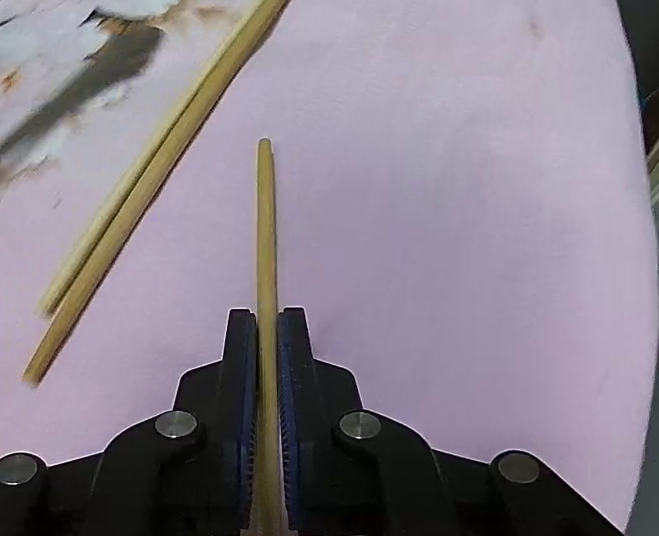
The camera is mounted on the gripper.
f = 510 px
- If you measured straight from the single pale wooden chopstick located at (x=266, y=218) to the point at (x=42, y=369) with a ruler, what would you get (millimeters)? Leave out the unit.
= 78
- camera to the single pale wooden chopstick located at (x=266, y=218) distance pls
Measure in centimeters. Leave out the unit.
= 15.0
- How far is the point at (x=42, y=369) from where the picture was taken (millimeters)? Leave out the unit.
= 120
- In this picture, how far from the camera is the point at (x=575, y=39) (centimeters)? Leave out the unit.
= 22.5
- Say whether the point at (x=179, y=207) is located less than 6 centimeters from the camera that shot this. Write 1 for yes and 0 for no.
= 0
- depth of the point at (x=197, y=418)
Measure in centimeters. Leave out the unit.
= 8.3
